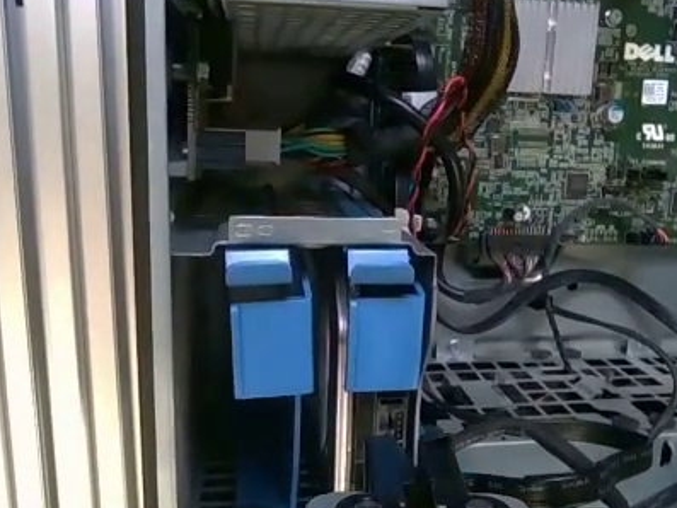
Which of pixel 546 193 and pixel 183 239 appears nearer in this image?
pixel 183 239

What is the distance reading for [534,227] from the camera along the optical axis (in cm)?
32.3

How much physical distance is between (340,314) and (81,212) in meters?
0.184

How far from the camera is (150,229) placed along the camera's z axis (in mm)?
153

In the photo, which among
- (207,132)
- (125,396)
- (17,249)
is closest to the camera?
(207,132)

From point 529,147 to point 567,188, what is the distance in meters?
0.028

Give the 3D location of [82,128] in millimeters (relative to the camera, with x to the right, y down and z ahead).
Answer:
(-117, -57, 310)

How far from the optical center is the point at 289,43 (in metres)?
0.243

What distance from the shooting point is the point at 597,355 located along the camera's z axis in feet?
1.147

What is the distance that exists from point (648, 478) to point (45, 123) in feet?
0.983

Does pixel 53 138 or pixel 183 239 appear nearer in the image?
pixel 183 239

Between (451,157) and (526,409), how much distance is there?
0.381 ft

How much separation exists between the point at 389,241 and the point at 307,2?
6.1cm

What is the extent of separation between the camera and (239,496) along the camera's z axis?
0.252 metres

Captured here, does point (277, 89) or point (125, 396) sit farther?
point (125, 396)

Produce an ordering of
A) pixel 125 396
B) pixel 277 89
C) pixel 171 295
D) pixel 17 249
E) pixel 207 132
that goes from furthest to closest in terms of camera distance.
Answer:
pixel 125 396 → pixel 17 249 → pixel 277 89 → pixel 207 132 → pixel 171 295

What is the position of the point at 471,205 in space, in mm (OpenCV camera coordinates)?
(63, -23, 317)

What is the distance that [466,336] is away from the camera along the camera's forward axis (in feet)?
1.127

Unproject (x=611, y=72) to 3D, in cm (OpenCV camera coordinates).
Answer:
(12.8, -8.5, 31.3)

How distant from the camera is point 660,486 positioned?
0.266 metres

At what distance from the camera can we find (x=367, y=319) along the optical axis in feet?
0.577

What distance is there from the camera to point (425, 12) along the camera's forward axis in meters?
0.160

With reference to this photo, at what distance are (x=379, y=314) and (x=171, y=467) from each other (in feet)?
0.209
